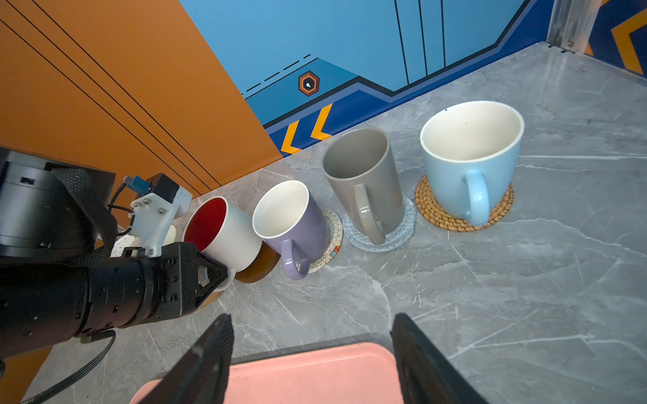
The sideways correction needed to align the end effector with the lavender cup at (286,234) is 3.2 centimeters to the left.
To line up with the grey cup at (358,164), the gripper must shift right.
Straight-line range from the fingertips to the light blue cup at (470,138): 26.1 centimeters.
Centering the tool tip on the brown disc coaster at (432,211) calls for a sideways translation of 15.7 centimeters to the right.
The gripper's remaining advance to be level with the lavender cup at (286,234) is 16.1 centimeters.
